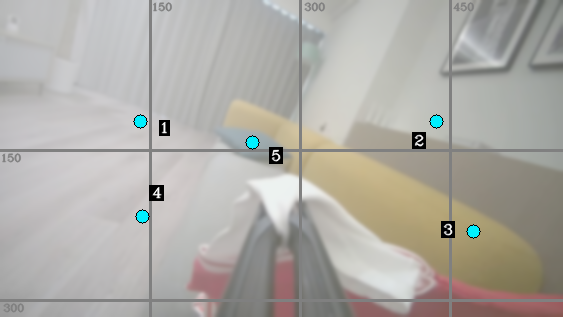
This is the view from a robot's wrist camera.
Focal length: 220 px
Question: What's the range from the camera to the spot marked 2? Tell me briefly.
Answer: It's roughly 1.32 m from the lens.

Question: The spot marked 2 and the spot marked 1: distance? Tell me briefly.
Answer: I'd say 2.85 m.

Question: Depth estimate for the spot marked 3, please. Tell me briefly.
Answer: The depth is 0.51 m.

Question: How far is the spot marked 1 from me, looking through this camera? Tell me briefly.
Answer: The spot marked 1 sits about 2.45 m away.

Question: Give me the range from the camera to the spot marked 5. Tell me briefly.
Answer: 1.53 m or so.

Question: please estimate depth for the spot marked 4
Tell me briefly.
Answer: Roughly 1.04 m.

